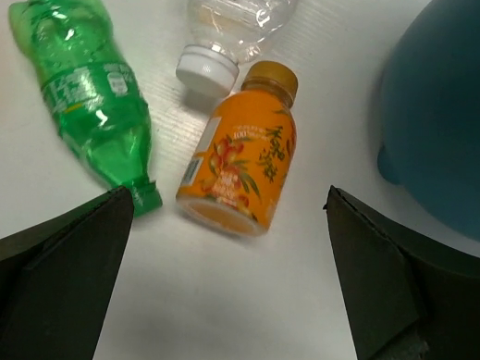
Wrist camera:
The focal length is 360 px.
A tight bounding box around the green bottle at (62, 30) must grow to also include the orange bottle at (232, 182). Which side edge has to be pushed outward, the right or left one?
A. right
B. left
A. right
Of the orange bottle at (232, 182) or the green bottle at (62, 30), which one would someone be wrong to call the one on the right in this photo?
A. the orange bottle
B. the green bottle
B. the green bottle
